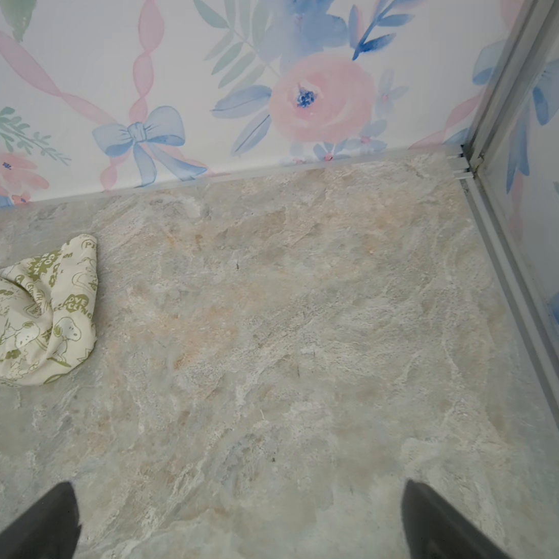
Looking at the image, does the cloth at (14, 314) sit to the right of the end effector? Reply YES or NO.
NO

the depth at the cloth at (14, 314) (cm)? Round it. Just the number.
43

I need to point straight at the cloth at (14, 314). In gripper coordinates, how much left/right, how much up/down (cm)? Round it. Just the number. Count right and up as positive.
[-28, -12]

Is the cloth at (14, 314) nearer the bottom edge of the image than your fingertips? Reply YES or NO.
NO

